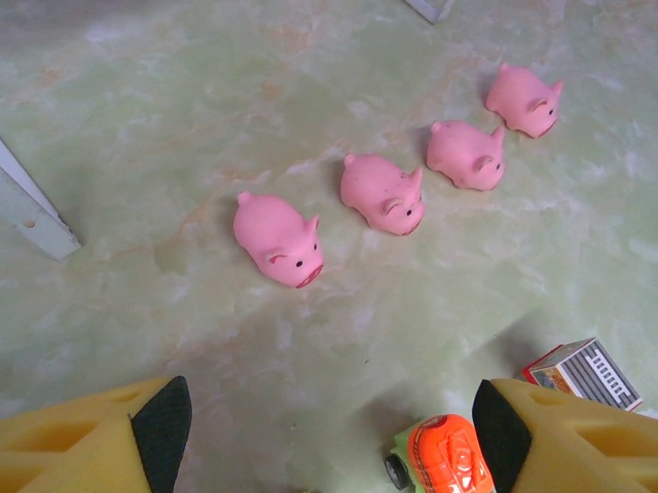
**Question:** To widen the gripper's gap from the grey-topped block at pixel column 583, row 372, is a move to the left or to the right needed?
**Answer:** left

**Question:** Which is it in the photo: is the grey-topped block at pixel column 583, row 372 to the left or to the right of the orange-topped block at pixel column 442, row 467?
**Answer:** right

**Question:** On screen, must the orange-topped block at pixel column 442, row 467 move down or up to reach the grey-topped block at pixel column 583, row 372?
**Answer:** up

